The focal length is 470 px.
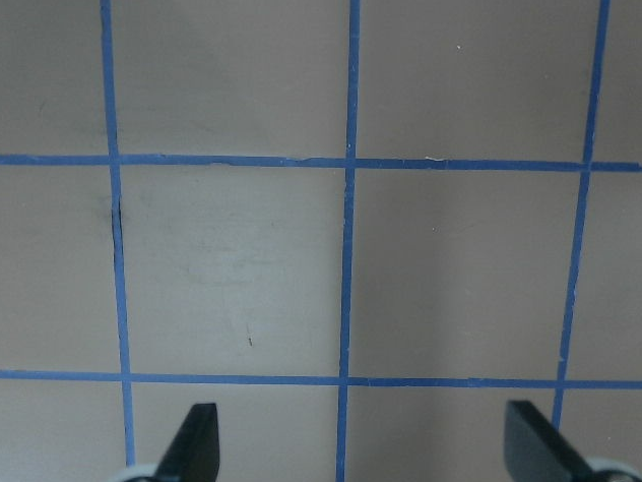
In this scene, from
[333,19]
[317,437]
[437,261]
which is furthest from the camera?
[317,437]

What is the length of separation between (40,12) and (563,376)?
2.172 feet

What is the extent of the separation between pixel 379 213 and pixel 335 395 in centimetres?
20.9

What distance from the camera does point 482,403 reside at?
525 mm

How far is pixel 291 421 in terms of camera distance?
53.0 cm

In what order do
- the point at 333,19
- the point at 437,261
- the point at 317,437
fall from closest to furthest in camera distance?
the point at 333,19, the point at 437,261, the point at 317,437

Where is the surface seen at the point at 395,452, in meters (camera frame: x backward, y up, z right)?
(-0.536, -0.241, 0.085)

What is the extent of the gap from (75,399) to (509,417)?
1.720 feet

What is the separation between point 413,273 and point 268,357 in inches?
7.22

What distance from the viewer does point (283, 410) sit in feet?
1.732

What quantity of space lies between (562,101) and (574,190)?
0.092 metres

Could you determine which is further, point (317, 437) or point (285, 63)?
point (317, 437)

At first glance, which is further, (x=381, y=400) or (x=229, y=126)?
(x=381, y=400)

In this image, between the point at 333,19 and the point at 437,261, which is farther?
the point at 437,261

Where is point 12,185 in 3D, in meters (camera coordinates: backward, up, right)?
(-0.486, 0.057, -0.319)

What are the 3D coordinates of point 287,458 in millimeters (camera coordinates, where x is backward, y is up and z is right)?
(-538, -249, -38)

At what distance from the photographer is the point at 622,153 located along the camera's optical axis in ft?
1.566

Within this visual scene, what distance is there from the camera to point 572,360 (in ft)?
1.693

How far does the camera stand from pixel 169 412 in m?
0.529

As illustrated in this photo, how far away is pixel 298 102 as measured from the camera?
1.544 ft

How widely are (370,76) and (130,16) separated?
241 mm

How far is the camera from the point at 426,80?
0.466 meters

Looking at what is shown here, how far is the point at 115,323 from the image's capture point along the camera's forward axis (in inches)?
20.14
